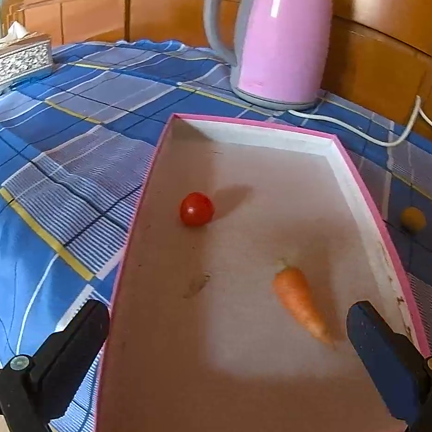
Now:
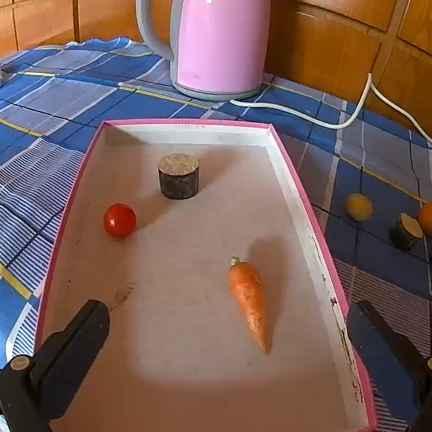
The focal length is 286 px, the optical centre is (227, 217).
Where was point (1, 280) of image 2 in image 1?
[57, 259]
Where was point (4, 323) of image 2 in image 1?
[56, 305]
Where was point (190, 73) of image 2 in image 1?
[252, 80]
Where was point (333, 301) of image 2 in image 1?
[399, 300]
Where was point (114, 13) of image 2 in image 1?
[168, 16]
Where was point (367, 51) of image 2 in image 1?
[414, 74]
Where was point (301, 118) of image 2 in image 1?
[355, 133]
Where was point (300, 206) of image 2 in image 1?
[366, 212]
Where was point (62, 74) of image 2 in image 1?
[116, 68]
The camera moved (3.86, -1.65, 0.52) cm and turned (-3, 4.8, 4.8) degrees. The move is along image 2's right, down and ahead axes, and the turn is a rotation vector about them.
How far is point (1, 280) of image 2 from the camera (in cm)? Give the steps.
Match in image 1: (57, 259)
Lens distortion: too large to triangulate
Depth ≈ 16.6 cm
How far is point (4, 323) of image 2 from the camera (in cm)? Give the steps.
Match in image 1: (56, 305)
Lens distortion: too large to triangulate
Depth ≈ 15.1 cm
